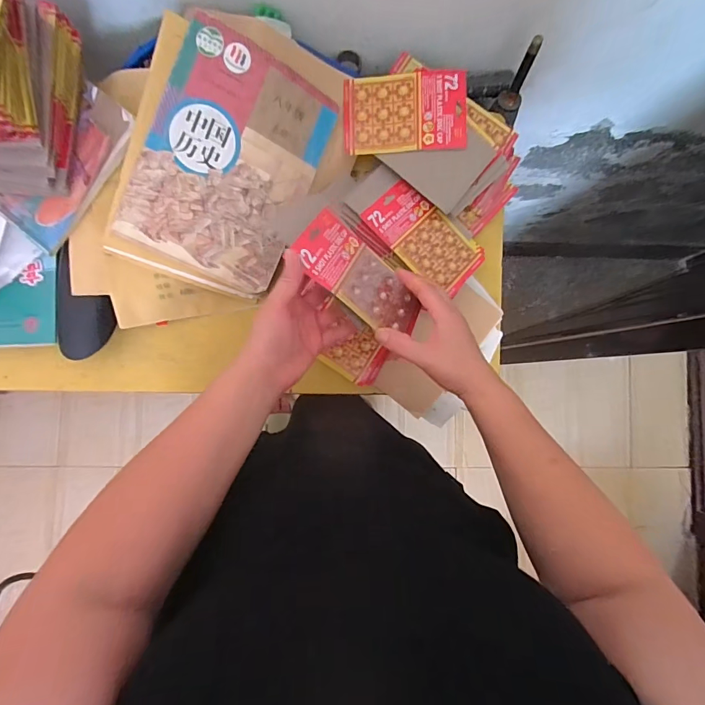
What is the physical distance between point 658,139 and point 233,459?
928 millimetres

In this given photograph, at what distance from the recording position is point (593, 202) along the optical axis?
1050 millimetres

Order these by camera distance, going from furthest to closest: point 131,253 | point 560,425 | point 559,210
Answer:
1. point 560,425
2. point 559,210
3. point 131,253

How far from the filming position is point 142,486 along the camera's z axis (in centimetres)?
28.7

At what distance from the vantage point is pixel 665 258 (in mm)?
1396

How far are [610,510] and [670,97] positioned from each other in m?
0.691

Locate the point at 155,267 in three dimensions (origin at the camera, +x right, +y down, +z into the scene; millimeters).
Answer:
(-239, -103, 505)

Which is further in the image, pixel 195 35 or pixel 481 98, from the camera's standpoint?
pixel 481 98

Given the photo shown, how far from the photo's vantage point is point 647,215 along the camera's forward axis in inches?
43.67

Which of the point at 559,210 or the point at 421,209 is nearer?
the point at 421,209

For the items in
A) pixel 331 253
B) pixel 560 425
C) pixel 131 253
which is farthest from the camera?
pixel 560 425

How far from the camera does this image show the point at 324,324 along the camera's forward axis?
43.4 cm

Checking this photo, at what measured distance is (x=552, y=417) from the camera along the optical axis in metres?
1.374

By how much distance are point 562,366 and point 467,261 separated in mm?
1001

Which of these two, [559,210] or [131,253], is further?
[559,210]

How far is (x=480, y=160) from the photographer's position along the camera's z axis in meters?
0.520

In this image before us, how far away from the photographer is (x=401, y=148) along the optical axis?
1.722 ft

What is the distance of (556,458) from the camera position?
1.163 ft

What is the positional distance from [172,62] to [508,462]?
0.540 metres

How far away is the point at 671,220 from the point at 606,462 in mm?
784

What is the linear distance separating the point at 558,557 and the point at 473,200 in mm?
429

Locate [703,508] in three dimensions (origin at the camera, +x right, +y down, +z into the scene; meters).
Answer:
(1.144, 0.510, 1.359)

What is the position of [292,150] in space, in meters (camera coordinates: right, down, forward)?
(-0.072, -0.243, 0.502)
